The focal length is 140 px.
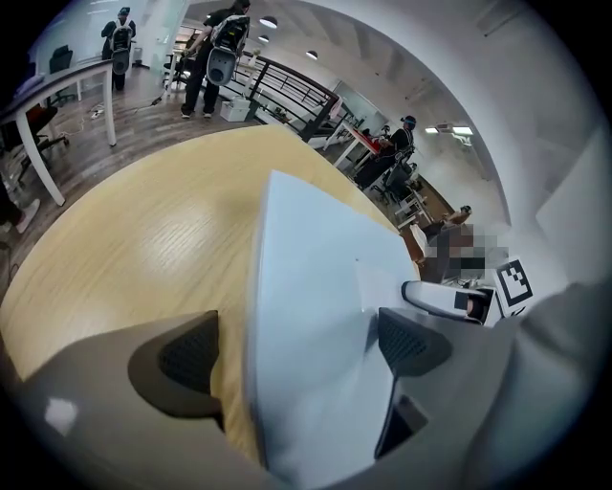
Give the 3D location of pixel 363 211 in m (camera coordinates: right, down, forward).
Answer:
(0.164, -0.086, 0.368)

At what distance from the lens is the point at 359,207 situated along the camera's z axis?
14.15 inches

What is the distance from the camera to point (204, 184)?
5.16 inches

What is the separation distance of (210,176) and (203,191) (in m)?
0.027

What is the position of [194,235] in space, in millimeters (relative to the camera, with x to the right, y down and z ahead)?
(-92, -6, 106)

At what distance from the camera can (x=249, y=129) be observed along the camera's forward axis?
23.8 centimetres

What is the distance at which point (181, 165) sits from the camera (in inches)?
4.81

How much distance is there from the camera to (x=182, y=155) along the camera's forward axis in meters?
0.128

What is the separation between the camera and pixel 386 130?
3.314 metres

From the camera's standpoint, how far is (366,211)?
0.383 m

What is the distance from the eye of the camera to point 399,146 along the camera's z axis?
1.980 m

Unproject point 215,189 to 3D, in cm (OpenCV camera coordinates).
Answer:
(-9.4, -5.7, 13.7)

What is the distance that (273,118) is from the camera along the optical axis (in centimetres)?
214.0
